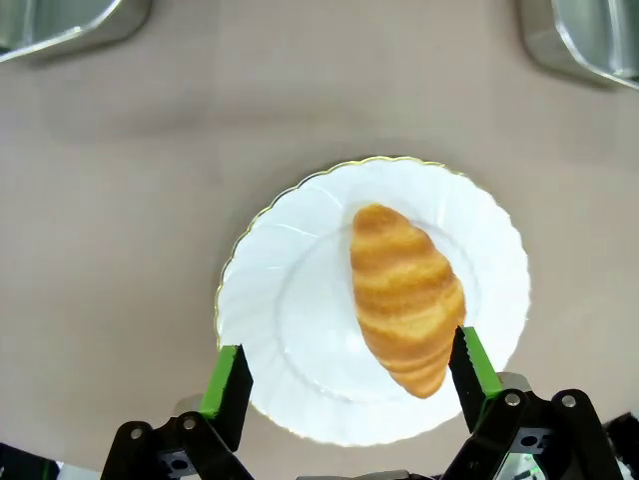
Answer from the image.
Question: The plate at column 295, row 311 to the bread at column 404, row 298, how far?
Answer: They're about 7.5 cm apart.

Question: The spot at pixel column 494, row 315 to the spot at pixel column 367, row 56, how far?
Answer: They're about 20.0 cm apart.

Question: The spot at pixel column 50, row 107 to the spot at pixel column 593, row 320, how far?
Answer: They're about 49.0 cm apart.

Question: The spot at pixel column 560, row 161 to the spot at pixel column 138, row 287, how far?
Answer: They're about 32.4 cm apart.

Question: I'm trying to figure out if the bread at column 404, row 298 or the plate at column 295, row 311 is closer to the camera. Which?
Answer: The bread, by the look of it.

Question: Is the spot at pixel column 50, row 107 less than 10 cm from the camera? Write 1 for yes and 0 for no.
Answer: 0

